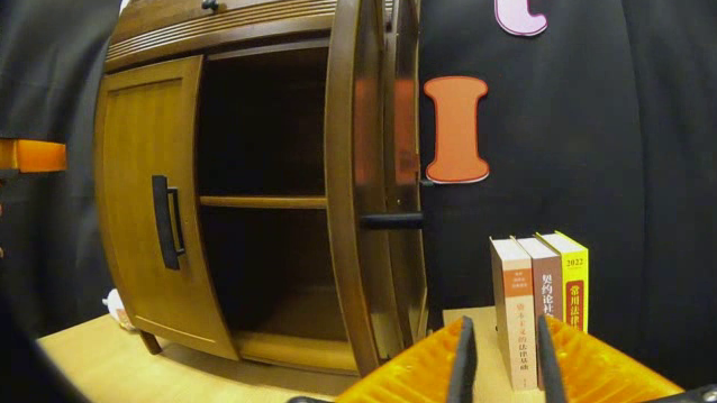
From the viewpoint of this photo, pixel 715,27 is 44.8 centimetres away.
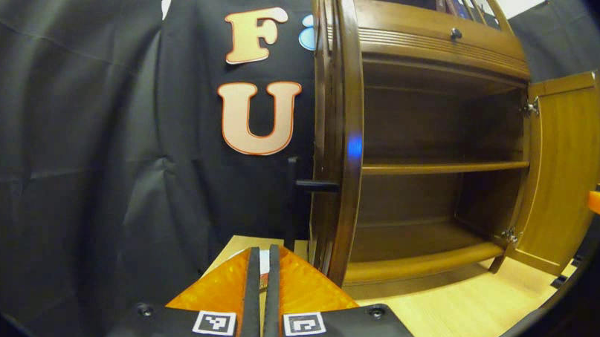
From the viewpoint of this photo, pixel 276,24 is 84.5 centimetres away.
